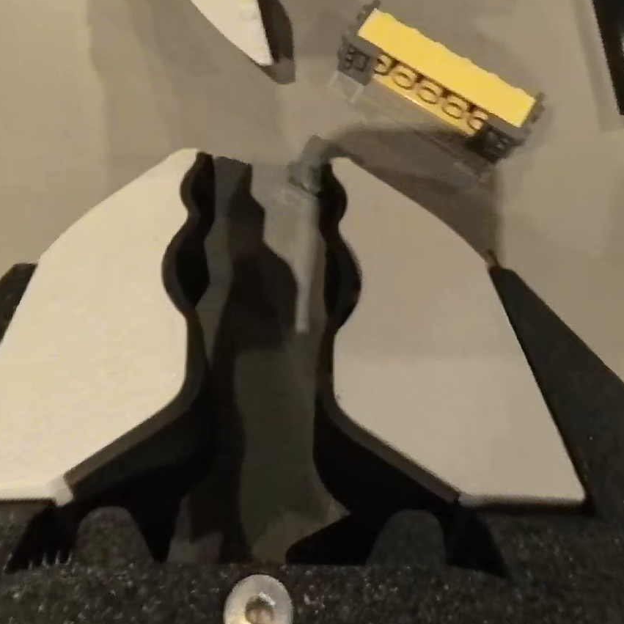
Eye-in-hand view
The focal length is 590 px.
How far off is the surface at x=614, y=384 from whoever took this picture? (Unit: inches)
roughly 3.2 in

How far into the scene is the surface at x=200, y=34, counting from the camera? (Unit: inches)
roughly 6.3 in

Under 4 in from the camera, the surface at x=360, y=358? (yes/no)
yes

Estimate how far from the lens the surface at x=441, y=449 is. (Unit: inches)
roughly 2.8 in

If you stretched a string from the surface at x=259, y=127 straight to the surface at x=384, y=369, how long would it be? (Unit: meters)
roughly 0.102 m

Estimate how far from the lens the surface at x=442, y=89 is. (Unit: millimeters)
roughly 156 mm

